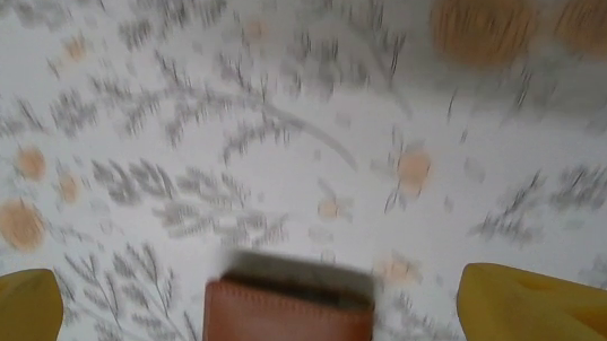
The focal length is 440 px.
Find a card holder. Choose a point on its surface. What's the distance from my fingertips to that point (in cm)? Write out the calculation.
Where the fingertips would meet: at (259, 286), depth ≈ 9.3 cm
Card holder: at (275, 335), depth ≈ 19.3 cm
Ahead = object depth - fingertip depth = 19.3 - 9.3 = 10.0 cm
Right of the fingertips ≈ 0.8 cm
Down from the fingertips ≈ 6.0 cm
Total distance = sqrt(ahead^2 + right^2 + down^2) = sqrt(10.0^2 + 0.8^2 + 6.0^2) = 11.7 cm
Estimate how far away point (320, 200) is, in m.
0.202
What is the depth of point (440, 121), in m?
0.186
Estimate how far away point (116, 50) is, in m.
0.224
